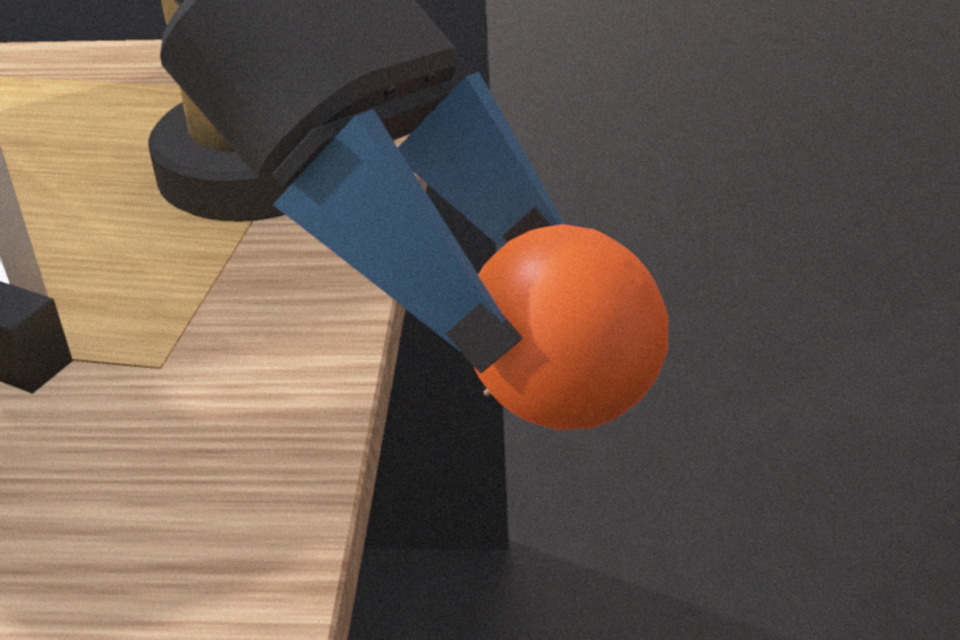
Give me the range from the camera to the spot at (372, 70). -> About 41.9 centimetres
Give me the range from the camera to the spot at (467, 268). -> About 41.5 centimetres
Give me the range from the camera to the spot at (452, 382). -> About 155.9 centimetres
